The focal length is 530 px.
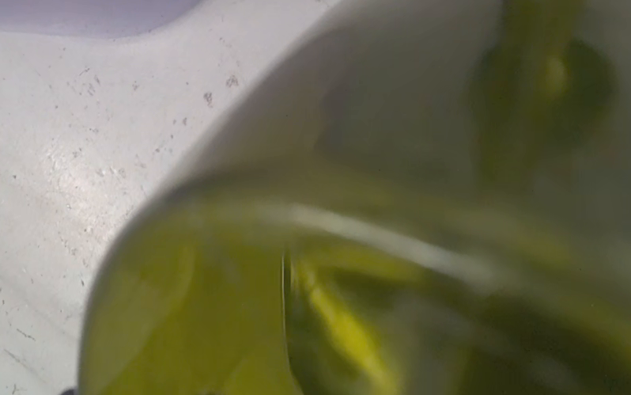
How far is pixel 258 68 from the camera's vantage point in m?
0.24

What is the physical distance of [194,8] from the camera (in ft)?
0.78

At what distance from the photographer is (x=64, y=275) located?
26.7 centimetres

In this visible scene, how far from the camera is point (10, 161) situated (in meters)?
0.27

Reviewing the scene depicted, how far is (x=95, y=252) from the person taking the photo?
0.861 feet

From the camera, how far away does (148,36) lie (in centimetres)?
24.6

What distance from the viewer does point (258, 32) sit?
237 millimetres

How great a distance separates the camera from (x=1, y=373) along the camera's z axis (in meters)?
0.28
